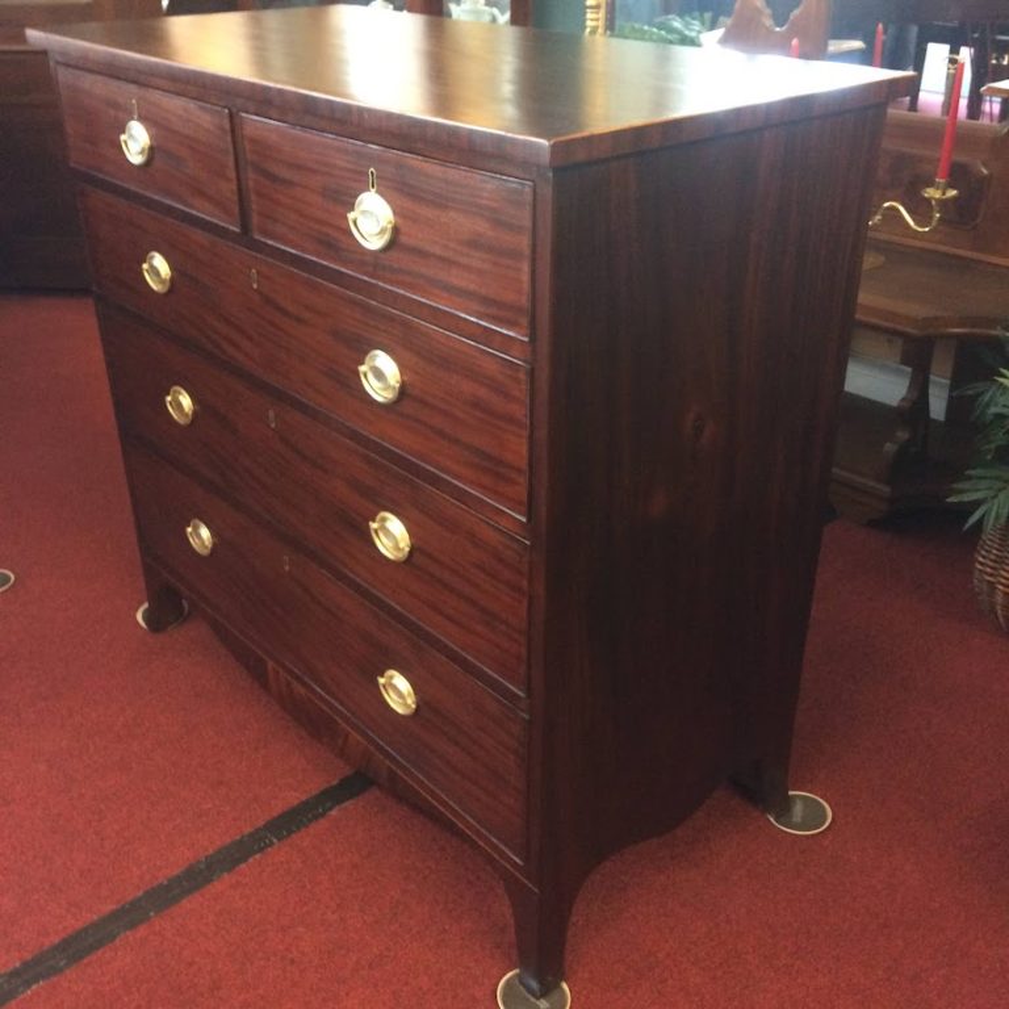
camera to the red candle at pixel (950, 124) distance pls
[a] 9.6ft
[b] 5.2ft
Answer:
a
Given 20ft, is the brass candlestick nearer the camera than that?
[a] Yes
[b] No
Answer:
a
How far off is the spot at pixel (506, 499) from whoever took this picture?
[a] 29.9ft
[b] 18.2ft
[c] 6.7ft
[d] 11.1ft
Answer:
c
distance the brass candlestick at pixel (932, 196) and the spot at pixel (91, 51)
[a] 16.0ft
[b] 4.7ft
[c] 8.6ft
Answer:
b
